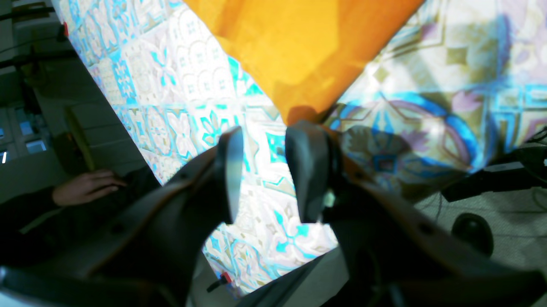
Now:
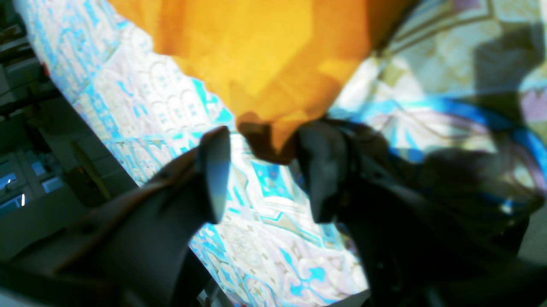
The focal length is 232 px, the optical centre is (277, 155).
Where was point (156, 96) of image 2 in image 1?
[190, 69]
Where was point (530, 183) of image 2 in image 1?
[455, 151]
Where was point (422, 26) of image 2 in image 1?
[403, 46]
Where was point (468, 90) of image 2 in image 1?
[423, 88]
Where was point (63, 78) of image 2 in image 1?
[85, 40]
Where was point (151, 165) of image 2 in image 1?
[162, 133]
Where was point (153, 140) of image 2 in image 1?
[173, 108]
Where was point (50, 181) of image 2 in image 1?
[35, 142]
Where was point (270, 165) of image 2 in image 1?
[282, 135]
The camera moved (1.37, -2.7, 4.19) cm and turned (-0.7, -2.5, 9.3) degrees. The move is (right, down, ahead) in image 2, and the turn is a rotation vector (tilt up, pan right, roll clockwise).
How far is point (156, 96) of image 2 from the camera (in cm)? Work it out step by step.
In image 1: (190, 69)
Lens distortion: small
With the camera's turn undone = (190, 69) rotated by (0.7, 2.5, -9.3) degrees = (188, 81)
Parallax in x = 188 - 156 = 32 px
Pixels from centre = 188 - 277 = -89 px
Depth = (focal length * move right - pixels from centre * move ahead) / parallax = (232 * 1.37 - (-89) * 4.19) / 32 = (317.84 - (-372.91)) / 32 = 690.75 / 32 = 21.6 cm
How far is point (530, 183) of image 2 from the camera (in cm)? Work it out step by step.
In image 1: (455, 151)
Lens distortion: small
With the camera's turn undone = (455, 151) rotated by (0.7, 2.5, -9.3) degrees = (468, 117)
Parallax in y = 117 - 183 = -66 px
Pixels from centre = 117 - 155 = -38 px
Depth = (focal length * move down - pixels from centre * move ahead) / parallax = (232 * (-2.7) - (-38) * 4.19) / (-66) = (-626.4 - (-159.22)) / (-66) = -467.18 / (-66) = 7.1 cm
